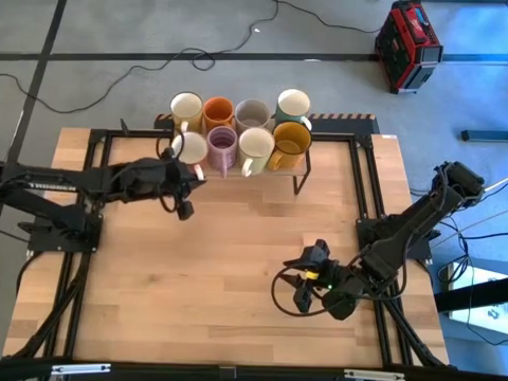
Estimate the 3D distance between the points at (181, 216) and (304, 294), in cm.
33.1
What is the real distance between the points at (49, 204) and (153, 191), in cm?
29.0
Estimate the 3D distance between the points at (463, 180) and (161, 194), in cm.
65.0
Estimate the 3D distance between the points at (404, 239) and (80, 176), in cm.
68.3
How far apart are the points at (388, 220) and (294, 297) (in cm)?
36.9
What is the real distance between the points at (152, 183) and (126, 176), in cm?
7.0
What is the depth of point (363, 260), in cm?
68.7
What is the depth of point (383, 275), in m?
0.669
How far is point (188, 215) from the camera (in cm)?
79.5
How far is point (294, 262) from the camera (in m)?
0.842
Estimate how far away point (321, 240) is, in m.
0.831
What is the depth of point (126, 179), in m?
0.729
